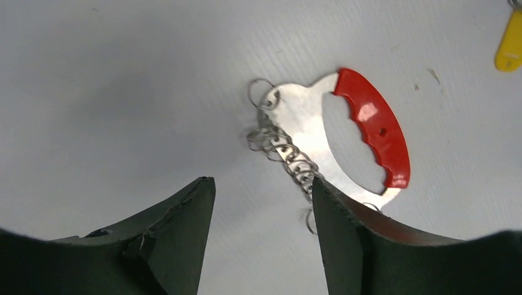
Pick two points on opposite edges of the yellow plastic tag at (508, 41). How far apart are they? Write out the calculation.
Real size ≈ 3.7 cm
Opposite edges: (508, 22), (508, 71)
Apparent size = 71 - 22 = 49 px
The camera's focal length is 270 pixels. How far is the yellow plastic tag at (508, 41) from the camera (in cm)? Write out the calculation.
Depth = focal length × real size / apparent size = 270 × 3.7 / 49 = 20.4 cm
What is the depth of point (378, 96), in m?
0.201
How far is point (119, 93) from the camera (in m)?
0.174
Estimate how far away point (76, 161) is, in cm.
18.3
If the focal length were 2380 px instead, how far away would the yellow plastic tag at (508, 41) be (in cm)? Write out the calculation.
Depth = focal length × real size / apparent size = 2380 × 3.7 / 49 = 179.7 cm
